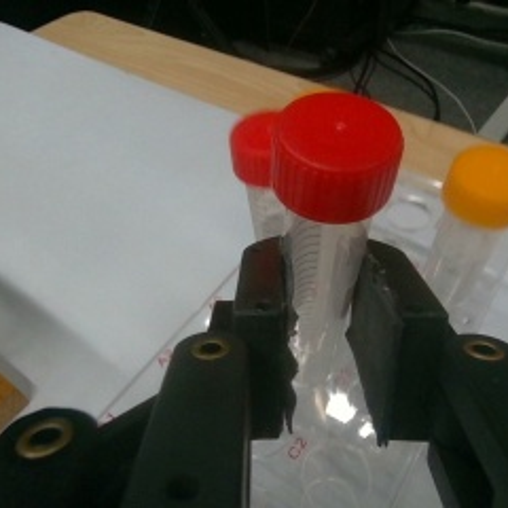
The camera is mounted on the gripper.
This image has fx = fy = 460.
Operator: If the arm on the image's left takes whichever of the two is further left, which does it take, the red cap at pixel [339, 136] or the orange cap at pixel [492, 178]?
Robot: the red cap
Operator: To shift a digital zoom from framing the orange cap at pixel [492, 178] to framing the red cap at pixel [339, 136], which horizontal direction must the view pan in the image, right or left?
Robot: left
